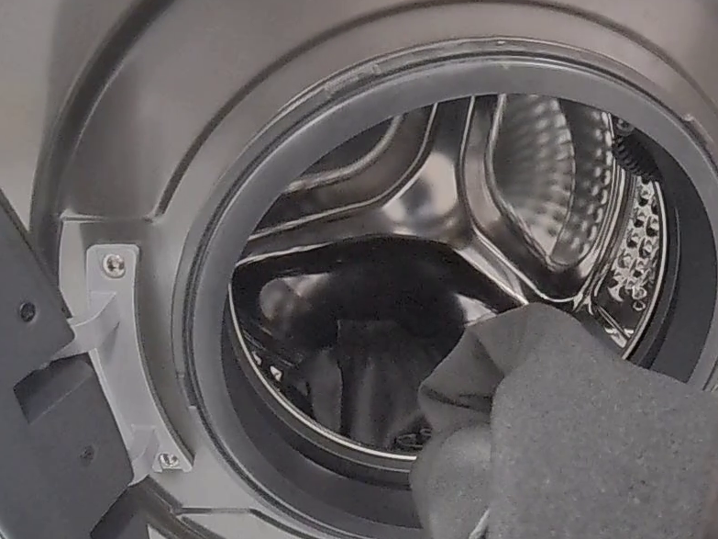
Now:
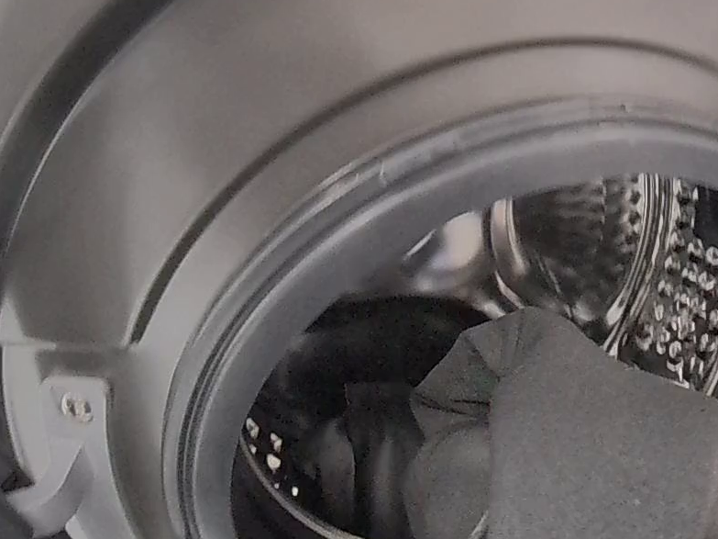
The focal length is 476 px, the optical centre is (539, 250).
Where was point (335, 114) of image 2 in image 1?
[298, 55]
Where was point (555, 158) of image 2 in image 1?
[449, 83]
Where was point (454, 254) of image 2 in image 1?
[437, 204]
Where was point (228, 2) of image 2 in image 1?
out of view
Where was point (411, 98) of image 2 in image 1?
[348, 44]
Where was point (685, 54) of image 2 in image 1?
[555, 6]
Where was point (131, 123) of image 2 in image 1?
[167, 63]
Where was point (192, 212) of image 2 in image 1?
[205, 122]
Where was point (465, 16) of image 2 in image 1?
out of view
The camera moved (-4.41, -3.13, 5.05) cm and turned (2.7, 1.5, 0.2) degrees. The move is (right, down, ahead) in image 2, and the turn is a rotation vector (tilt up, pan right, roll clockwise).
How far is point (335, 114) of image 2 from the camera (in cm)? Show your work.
Same point in image 1: (298, 55)
Lens distortion: too large to triangulate
Depth by eye ≈ 10.8 cm
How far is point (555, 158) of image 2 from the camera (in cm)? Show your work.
Same point in image 1: (449, 83)
Lens distortion: too large to triangulate
Depth by eye ≈ 12.9 cm
